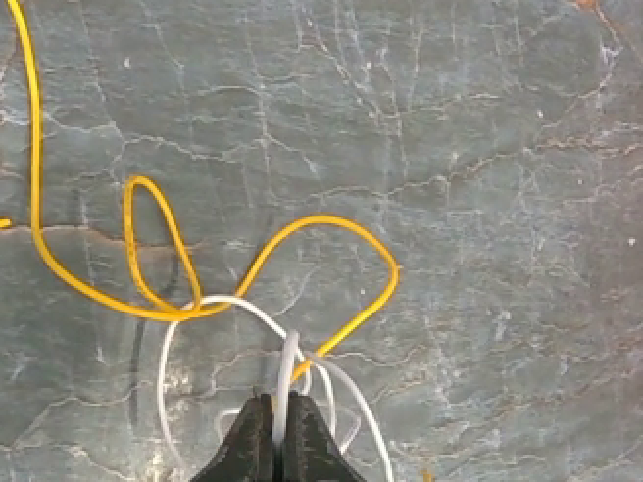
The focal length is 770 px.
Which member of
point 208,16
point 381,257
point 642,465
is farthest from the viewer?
point 642,465

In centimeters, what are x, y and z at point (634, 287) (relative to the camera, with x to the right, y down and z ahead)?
(11.7, 1.8, 29.1)

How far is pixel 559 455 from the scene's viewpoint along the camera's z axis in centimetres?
27.3

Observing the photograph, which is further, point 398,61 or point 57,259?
point 398,61

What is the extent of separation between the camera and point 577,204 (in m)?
0.278

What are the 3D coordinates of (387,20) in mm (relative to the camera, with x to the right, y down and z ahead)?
(20, -67, 244)

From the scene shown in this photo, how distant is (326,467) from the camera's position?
10.3 cm

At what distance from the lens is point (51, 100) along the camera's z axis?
0.648 feet

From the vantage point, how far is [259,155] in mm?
223

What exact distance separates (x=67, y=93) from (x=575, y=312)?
186 millimetres

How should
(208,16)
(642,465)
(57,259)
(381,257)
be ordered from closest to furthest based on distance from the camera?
(57,259), (208,16), (381,257), (642,465)

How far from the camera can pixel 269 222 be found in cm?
22.4

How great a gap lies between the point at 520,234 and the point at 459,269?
0.028 m

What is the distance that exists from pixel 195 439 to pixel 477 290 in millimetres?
106

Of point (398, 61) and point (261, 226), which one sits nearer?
point (261, 226)

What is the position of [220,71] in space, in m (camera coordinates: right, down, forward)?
(-0.028, -0.047, 0.218)

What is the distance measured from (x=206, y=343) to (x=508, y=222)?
0.113 meters

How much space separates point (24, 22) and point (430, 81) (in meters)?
0.122

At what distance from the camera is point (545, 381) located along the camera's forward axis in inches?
10.65

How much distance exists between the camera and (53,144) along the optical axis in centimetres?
19.7

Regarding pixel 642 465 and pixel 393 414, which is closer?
pixel 393 414

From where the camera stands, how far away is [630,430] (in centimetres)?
28.9
